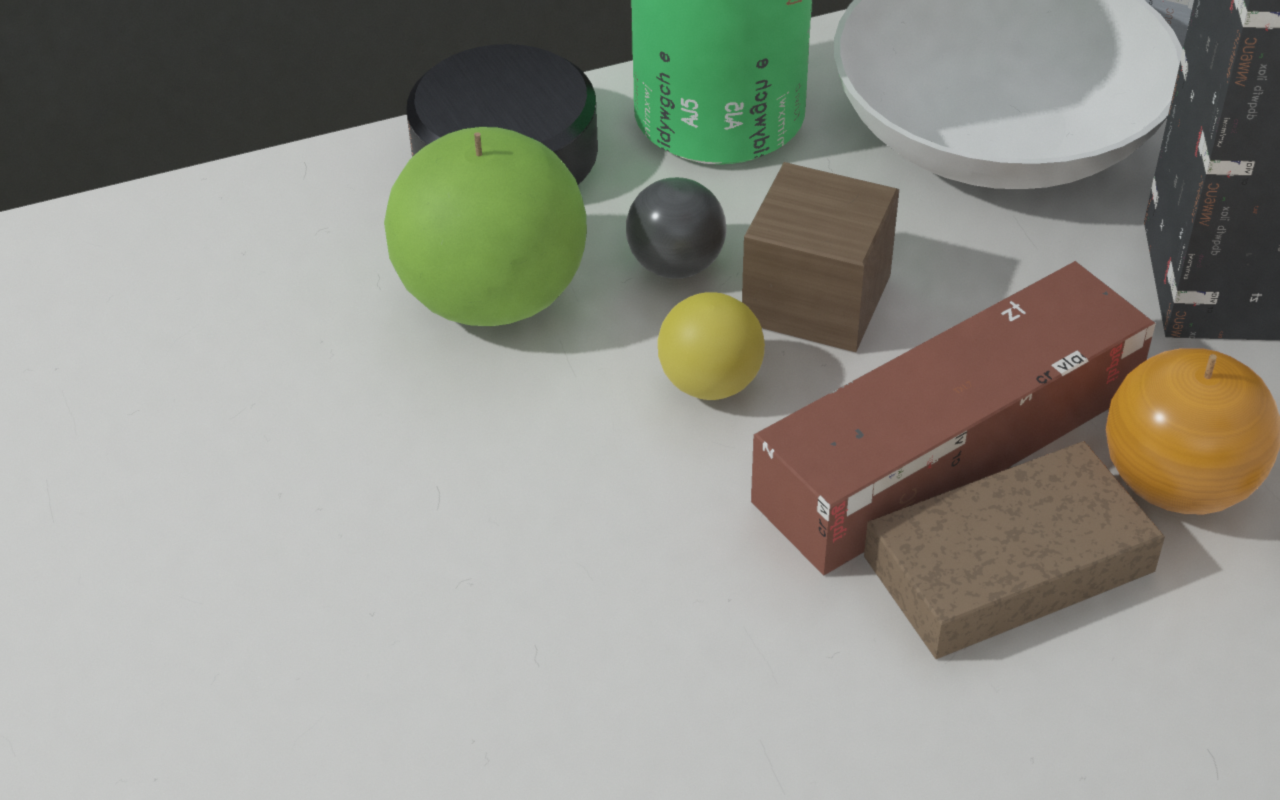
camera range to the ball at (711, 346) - 759 mm
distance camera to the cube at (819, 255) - 776 mm
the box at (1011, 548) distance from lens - 706 mm
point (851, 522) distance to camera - 713 mm
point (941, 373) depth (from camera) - 742 mm
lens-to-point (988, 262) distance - 844 mm
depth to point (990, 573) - 698 mm
